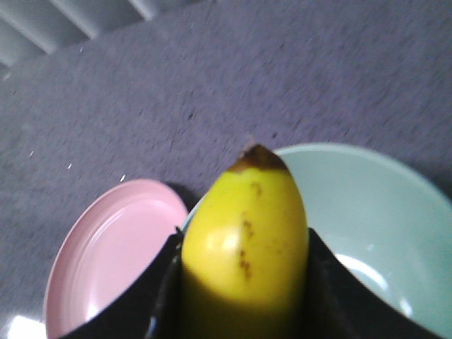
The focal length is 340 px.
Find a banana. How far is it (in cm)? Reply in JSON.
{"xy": [245, 244], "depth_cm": 8.2}
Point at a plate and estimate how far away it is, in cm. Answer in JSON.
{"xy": [121, 232], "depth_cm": 41.5}
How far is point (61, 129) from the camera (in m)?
0.60
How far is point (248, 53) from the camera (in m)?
0.45
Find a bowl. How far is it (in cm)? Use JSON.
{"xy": [378, 215], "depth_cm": 23.5}
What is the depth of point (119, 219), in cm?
42.5
